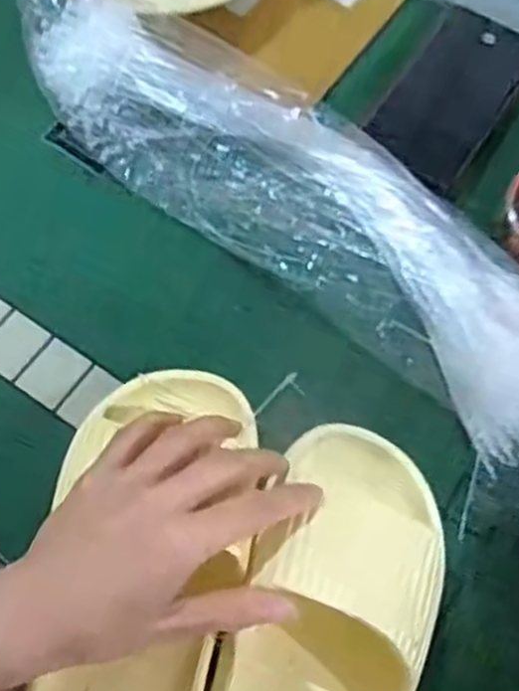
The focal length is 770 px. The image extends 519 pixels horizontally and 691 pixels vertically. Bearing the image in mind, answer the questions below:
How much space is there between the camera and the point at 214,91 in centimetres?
53.0

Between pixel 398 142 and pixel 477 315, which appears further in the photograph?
pixel 398 142

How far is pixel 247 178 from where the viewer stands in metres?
0.526

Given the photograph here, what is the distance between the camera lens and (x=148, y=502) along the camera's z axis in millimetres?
339

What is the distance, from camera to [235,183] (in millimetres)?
525

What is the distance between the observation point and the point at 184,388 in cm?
43.6

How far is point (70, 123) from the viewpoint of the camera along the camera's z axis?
1.714 ft

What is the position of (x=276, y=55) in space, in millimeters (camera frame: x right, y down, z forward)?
(9, -206, 602)

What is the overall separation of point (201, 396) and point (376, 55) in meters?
0.320

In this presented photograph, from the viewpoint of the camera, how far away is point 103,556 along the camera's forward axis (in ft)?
1.057

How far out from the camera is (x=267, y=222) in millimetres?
521

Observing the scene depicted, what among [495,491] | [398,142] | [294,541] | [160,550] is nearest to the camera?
[160,550]

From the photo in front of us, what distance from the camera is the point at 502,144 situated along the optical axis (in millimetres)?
583

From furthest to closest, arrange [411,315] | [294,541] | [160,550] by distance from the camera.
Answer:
[411,315]
[294,541]
[160,550]

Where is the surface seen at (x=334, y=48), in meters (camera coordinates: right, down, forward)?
(0.051, -0.212, 0.614)

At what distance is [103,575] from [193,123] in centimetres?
31.7

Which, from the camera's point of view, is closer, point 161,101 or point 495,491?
point 495,491

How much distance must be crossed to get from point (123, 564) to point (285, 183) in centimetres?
29.2

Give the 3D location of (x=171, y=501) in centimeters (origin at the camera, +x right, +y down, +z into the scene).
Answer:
(-4.0, 7.2, 34.3)

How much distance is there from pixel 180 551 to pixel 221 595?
0.027 m

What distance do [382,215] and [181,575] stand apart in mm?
276

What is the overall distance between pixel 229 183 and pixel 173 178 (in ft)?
0.120

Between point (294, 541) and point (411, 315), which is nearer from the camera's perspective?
point (294, 541)
